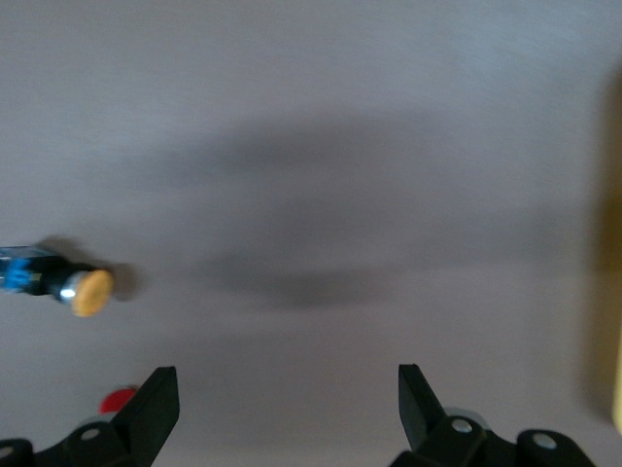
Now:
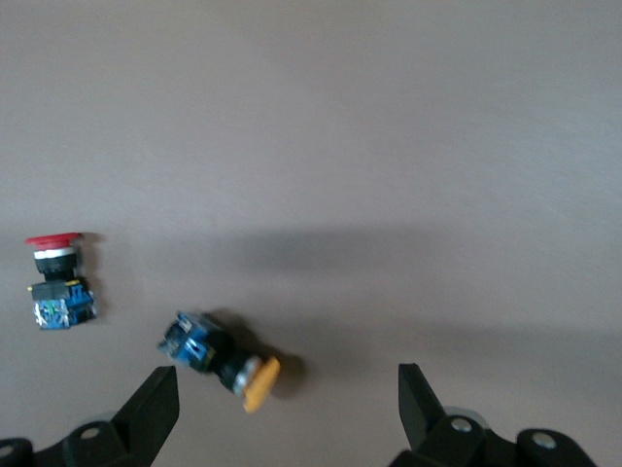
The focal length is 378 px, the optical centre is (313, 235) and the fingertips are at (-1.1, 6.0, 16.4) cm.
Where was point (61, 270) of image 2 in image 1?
out of view
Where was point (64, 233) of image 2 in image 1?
out of view
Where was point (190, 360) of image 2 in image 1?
[18, 287]
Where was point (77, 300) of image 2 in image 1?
out of view
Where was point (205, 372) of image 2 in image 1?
[37, 293]
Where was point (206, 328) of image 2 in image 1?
[29, 257]
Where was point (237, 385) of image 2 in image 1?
[66, 298]
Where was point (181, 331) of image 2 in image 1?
[3, 264]
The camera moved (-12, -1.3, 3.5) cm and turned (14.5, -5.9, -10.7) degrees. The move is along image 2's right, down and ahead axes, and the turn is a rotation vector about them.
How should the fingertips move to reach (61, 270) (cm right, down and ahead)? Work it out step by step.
Same point in image 1: out of view, so can't triangulate
Depth by eye: about 30.6 cm
Right of the camera: about -20.6 cm
Down from the camera: about 2.9 cm
From the fingertips = (right, down, depth) - fingertips = (-20.6, 2.9, 30.6) - (-1.1, 6.0, 16.4) = (-19.5, -3.1, 14.2) cm
Between the fingers? no
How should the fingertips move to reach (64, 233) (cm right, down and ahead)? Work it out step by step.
Same point in image 1: out of view, so can't triangulate
Depth by eye: about 30.7 cm
Right of the camera: about -20.5 cm
Down from the camera: about -0.2 cm
From the fingertips = (right, down, depth) - fingertips = (-20.5, -0.2, 30.7) - (-1.1, 6.0, 16.4) = (-19.4, -6.2, 14.3) cm
Between the fingers? no
